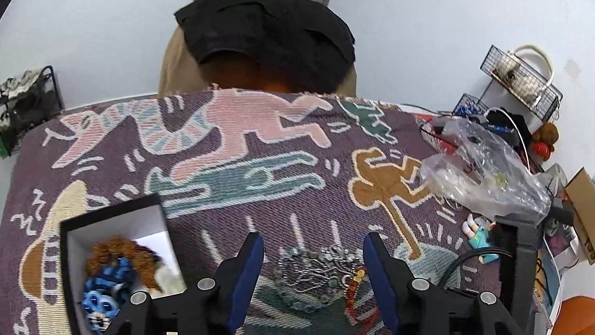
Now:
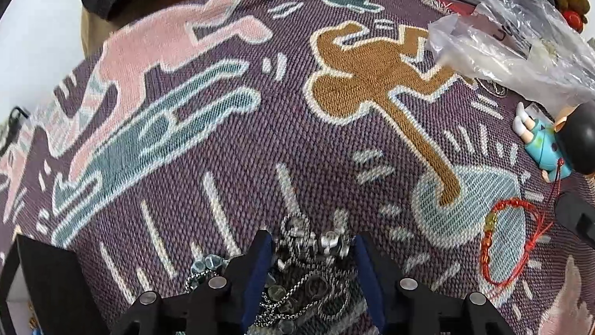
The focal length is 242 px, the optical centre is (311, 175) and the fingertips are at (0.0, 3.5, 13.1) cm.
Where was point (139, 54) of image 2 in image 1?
[240, 117]
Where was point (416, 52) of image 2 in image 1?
[410, 176]
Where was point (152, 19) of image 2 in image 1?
[254, 95]
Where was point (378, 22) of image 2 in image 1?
[392, 151]
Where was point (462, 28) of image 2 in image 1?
[443, 163]
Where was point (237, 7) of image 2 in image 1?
[309, 113]
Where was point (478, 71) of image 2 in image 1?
[445, 193]
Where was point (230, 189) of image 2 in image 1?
[306, 225]
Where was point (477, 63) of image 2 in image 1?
[445, 188]
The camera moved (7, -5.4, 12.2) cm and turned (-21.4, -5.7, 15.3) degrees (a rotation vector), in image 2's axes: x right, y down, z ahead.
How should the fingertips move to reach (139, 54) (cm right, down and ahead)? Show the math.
Match in image 1: (240, 117)
Lens distortion: too large to triangulate
Depth by eye: about 17.7 cm
Right of the camera: about -17.7 cm
Down from the camera: about -12.4 cm
From the fingertips = (right, down, depth) - fingertips = (-17.7, -12.4, 17.7) - (0.0, 3.5, 13.1) = (-17.7, -15.9, 4.6) cm
If I closed now, would that point be between the fingertips? no
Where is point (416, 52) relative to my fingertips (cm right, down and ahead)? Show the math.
Match in image 1: (410, 176)
Lens distortion: too large to triangulate
Depth by eye: about 19.9 cm
Right of the camera: about 10.2 cm
Down from the camera: about -12.0 cm
From the fingertips = (right, down, depth) - fingertips = (10.2, -12.0, 19.9) - (0.0, 3.5, 13.1) = (10.2, -15.5, 6.8) cm
If I closed now, would that point be between the fingertips? no
